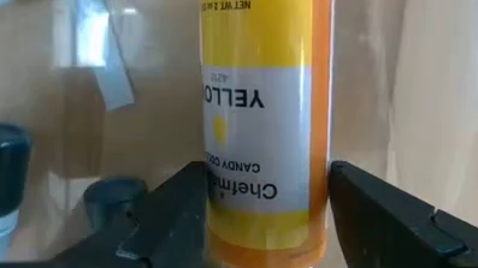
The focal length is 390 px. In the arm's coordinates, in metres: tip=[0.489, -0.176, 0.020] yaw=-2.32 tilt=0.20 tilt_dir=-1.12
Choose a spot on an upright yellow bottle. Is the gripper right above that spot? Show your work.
Upright yellow bottle: pixel (263, 107)
Spot straight below the gripper: (276, 184)
Gap right in the picture ≈ -0.006 m
Gap up in the picture ≈ 0.024 m
Picture right, in the arm's axes = (cos(yaw), sin(yaw)) = (cos(-2.32), sin(-2.32)) = (-0.681, -0.732)
Picture up, in the arm's axes = (-sin(yaw), cos(yaw)) = (0.732, -0.681)
Move = gap right * picture right + gap up * picture up = -0.006 * (-0.681, -0.732) + 0.024 * (0.732, -0.681) = (0.022, -0.012) m
Goal = tip + move = (0.489, -0.176) + (0.022, -0.012) = (0.511, -0.188) m
Length of the move = sqrt(0.022^2 + (-0.012)^2) = 0.025 m
Lined up (within 0.02 m)? 0.025 >= 0.02, so no
